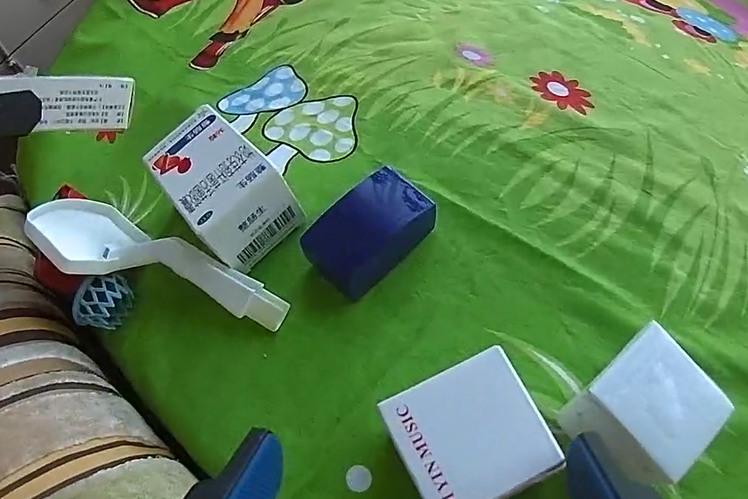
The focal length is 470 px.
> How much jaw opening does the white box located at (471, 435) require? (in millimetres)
40 mm
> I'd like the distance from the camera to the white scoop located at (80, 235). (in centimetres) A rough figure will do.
16 cm
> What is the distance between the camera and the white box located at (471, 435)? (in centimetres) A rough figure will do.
13 cm
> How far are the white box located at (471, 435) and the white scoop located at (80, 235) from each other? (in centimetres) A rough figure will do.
18 cm
